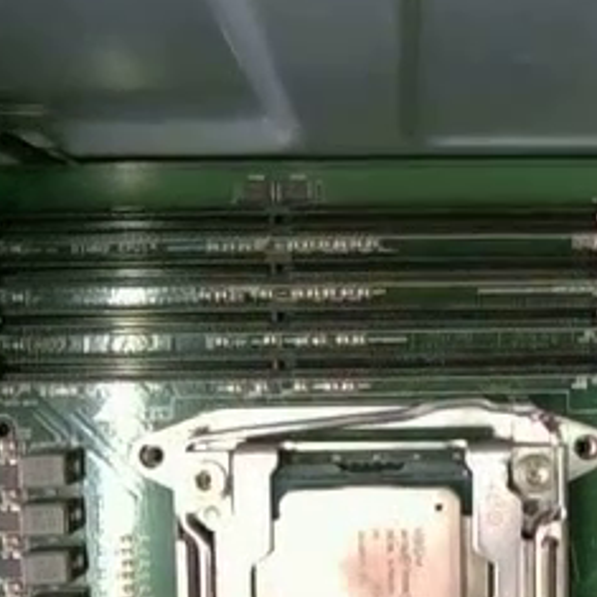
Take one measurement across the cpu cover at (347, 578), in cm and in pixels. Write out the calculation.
True size ≈ 8.3 cm
Edges: (177, 584), (568, 572)
Size in the image = √((568 - 177)² + (584 - 572)²) = 391 px
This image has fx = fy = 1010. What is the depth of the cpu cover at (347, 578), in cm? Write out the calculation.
Distance from the camera = focal length · true size / size in the image = 1010 · 8.3 / 391 = 21.4 cm
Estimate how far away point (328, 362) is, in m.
0.215
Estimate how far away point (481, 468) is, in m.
0.213
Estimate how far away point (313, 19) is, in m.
0.136
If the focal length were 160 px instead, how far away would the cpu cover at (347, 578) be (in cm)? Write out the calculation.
Distance from the camera = focal length · true size / size in the image = 160 · 8.3 / 391 = 3.4 cm
